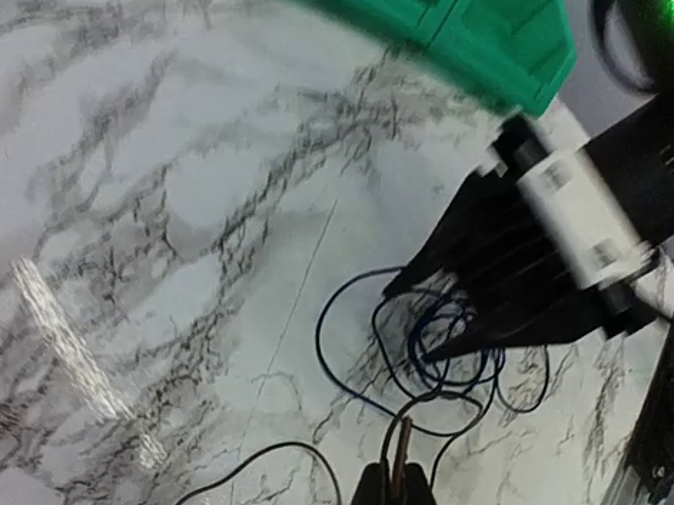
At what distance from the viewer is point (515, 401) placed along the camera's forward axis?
29.1cm

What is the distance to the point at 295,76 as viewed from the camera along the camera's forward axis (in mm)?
311

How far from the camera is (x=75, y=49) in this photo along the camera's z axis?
0.806 ft

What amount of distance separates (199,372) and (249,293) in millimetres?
48

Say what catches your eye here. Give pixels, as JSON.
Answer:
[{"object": "blue coil", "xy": [455, 364]}]

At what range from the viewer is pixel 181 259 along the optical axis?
0.770ft

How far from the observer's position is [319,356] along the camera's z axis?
0.813 ft

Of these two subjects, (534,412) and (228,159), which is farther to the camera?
(534,412)

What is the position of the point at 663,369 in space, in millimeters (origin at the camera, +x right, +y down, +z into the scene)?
(308, 117, 378)

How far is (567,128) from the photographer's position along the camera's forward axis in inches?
17.72

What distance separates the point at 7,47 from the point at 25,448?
0.22m

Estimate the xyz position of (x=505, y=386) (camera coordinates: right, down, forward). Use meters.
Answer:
(0.108, 0.088, 0.292)

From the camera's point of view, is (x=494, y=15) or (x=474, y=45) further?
(x=494, y=15)

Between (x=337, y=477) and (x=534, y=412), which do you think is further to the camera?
(x=534, y=412)

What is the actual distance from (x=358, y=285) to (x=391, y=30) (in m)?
0.22

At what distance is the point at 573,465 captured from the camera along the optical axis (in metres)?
0.29

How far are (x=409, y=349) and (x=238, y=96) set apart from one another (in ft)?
0.60

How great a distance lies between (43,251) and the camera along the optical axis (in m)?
0.20
